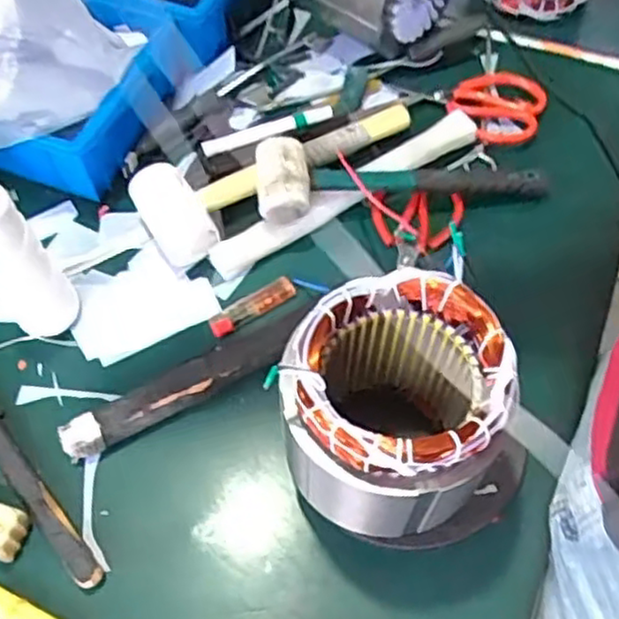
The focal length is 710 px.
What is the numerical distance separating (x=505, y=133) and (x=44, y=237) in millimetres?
481

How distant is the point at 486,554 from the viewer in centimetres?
53.1

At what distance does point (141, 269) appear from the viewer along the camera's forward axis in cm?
69.3

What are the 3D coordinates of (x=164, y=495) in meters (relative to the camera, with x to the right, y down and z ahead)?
(-0.121, 0.156, 0.574)

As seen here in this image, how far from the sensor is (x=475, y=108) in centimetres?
77.7

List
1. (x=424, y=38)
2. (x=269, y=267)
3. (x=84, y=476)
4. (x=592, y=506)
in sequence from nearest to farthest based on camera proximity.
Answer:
(x=592, y=506), (x=84, y=476), (x=269, y=267), (x=424, y=38)

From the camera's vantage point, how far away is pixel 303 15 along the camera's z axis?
868 millimetres

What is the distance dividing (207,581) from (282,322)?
0.232m

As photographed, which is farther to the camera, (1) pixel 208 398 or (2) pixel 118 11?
(2) pixel 118 11

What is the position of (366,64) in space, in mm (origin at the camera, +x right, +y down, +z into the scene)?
(64, -271, 830)

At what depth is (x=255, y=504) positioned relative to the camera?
1.857 ft

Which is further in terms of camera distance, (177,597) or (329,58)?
(329,58)

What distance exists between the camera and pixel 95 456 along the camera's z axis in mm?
583

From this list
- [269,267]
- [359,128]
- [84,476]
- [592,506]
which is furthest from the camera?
[359,128]

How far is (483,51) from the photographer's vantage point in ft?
2.771

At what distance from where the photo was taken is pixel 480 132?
0.748m

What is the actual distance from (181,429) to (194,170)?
0.911 ft

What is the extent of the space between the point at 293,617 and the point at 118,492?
17.7cm

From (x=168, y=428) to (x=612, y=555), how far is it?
1.186 feet

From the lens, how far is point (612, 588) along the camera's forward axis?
15.54 inches

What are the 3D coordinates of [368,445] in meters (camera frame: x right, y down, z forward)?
(0.035, 0.082, 0.415)

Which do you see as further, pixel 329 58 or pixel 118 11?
pixel 329 58

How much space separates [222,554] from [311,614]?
3.36 inches
